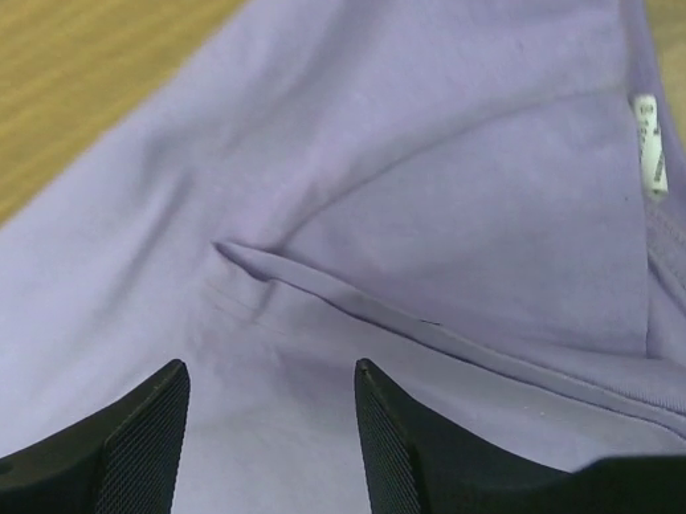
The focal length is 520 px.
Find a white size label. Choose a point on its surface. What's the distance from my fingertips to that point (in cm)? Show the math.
Where the fingertips would meet: at (268, 372), depth ~ 14.9 cm
White size label: at (652, 160), depth ~ 15.3 cm
Ahead = object depth - fingertip depth = 15.3 - 14.9 = 0.4 cm
Right of the fingertips ~ 11.4 cm
Down from the fingertips ~ -6.2 cm
Straight-line distance = sqrt(ahead**2 + right**2 + down**2) = sqrt(0.4**2 + 11.4**2 + (-6.2)**2) = 13.0 cm
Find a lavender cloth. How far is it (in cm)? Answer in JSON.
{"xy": [379, 160], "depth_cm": 18.0}
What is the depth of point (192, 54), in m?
0.195
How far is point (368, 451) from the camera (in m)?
0.127
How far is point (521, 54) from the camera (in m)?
0.158
